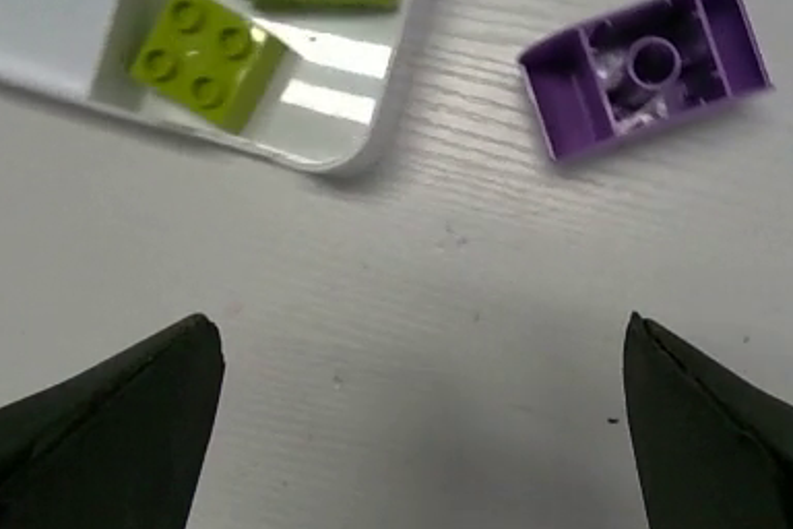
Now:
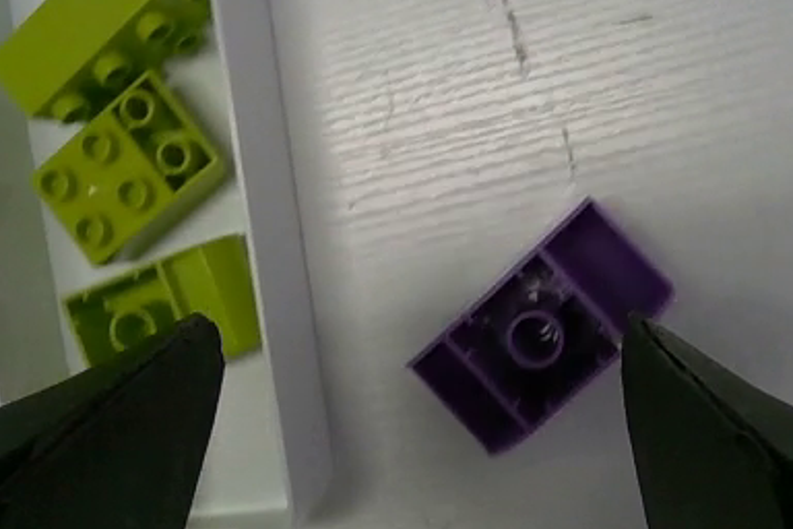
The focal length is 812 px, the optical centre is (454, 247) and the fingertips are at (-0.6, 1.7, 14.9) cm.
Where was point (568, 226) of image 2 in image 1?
out of view
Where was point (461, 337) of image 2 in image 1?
[591, 34]
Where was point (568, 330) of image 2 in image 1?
[684, 66]
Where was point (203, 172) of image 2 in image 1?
out of view
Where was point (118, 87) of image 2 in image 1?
out of view
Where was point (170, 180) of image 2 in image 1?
out of view
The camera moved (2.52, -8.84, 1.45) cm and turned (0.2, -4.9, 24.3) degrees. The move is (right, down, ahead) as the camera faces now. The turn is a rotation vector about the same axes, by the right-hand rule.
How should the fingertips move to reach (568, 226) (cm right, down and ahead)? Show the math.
In image 1: out of view, so can't triangulate
Estimated depth ≈ 19.2 cm
Right of the camera = (x - centre x) * depth / focal length = (568 - 454) * 19.2 / 812 = 2.7 cm
Down from the camera = (y - centre y) * depth / focal length = (226 - 247) * 19.2 / 812 = -0.5 cm
Offset = (right, down, depth) - fingertips = (2.7, -0.5, 19.2) - (-0.6, 1.7, 14.9) = (3.3, -2.2, 4.3) cm
Is that point where the fingertips would close? no
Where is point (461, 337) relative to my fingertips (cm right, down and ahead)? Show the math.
In image 1: (591, 34)
Lens distortion: small
Without the rotation = (591, 34) rotated by (-0.2, 4.9, -24.3) degrees = (560, -18)
Shift in y = -18 - 337 = -355 px
Pixels from centre = -18 - 247 = -265 px
Depth = (focal length * move down - pixels from centre * move ahead) / shift = (812 * (-8.84) - (-265) * 1.45) / (-355) = (-7178.08 - (-384.25)) / (-355) = -6793.83 / (-355) = 19.1 cm
Right of the camera = (x - centre x) * depth / focal length = (461 - 454) * 19.1 / 812 = 0.2 cm
Down from the camera = (y - centre y) * depth / focal length = (337 - 247) * 19.1 / 812 = 2.1 cm
Offset = (right, down, depth) - fingertips = (0.2, 2.1, 19.1) - (-0.6, 1.7, 14.9) = (0.8, 0.4, 4.2) cm
Is that point where the fingertips would close? no
